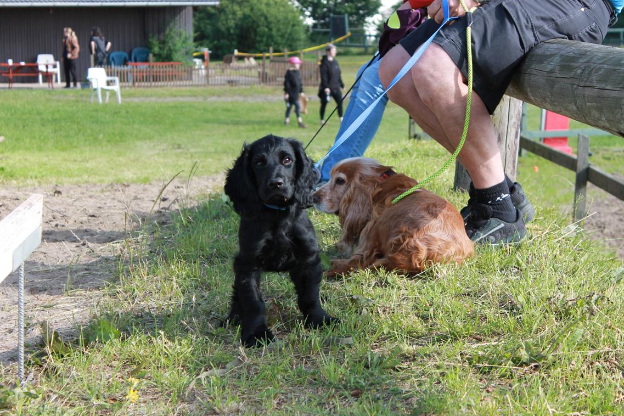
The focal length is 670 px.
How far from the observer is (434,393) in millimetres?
2620

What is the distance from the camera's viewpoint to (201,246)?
4.63 metres

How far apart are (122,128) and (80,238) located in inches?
389

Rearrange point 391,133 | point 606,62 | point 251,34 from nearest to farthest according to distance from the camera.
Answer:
point 606,62 → point 391,133 → point 251,34

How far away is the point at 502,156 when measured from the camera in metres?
5.24

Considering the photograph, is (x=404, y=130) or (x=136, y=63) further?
(x=136, y=63)

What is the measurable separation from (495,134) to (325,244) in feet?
4.77

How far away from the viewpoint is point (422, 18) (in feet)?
17.2

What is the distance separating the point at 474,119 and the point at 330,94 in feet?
47.3

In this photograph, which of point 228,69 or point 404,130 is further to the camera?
point 228,69

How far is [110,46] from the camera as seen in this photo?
2921 cm

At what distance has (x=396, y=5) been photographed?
117 feet

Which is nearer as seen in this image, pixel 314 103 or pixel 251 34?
pixel 314 103

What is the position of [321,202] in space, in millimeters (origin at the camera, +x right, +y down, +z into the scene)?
(68, -36, 4629)

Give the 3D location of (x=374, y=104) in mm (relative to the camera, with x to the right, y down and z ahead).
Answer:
(396, -659, 4259)

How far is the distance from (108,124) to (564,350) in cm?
1400

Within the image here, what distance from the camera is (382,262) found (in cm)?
394

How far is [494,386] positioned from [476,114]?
166 cm

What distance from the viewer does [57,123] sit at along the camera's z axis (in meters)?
14.8

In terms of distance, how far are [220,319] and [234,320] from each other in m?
0.17

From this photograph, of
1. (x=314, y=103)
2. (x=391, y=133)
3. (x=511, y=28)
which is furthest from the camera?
(x=314, y=103)

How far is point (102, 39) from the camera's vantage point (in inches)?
1075

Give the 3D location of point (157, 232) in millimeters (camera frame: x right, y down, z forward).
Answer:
(-1232, 194, 5349)
